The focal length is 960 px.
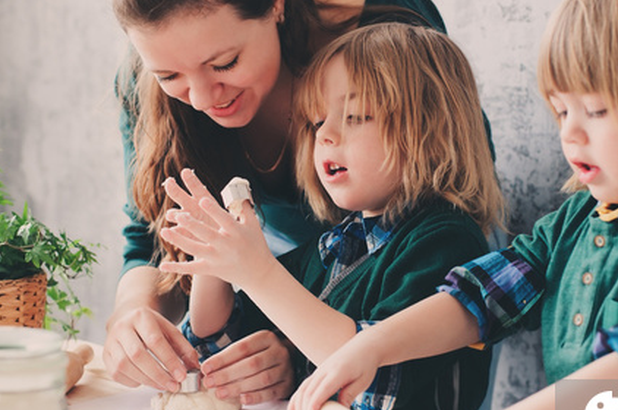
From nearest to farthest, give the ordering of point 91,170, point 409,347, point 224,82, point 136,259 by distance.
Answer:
1. point 409,347
2. point 224,82
3. point 136,259
4. point 91,170

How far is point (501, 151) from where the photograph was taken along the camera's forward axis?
5.43 ft

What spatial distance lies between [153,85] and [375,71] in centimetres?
44

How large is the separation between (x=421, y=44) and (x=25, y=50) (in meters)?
1.92

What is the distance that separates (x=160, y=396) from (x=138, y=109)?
0.65 m

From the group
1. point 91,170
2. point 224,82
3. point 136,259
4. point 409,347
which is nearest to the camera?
point 409,347

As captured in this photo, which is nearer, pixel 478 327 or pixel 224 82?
pixel 478 327

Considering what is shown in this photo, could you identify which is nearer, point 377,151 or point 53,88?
point 377,151

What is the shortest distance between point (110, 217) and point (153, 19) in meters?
1.38

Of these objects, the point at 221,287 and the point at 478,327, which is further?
the point at 221,287

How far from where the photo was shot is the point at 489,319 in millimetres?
1189

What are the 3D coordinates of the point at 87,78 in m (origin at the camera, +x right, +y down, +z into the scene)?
(-0.62, -0.35, 2.71)

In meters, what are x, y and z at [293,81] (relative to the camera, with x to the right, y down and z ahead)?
(-0.03, -0.20, 1.58)

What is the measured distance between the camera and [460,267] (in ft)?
3.93

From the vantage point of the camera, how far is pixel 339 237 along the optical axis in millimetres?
1417

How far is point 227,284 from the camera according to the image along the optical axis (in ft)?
4.74

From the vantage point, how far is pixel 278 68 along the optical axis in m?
1.52

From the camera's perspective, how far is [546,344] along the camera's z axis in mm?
1217

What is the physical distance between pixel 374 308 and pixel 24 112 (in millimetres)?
2013

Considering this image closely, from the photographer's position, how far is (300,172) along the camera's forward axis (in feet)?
4.70

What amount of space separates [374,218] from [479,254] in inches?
6.4

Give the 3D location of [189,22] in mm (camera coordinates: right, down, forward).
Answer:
(-166, -254, 1348)

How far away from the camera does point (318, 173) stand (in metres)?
1.37
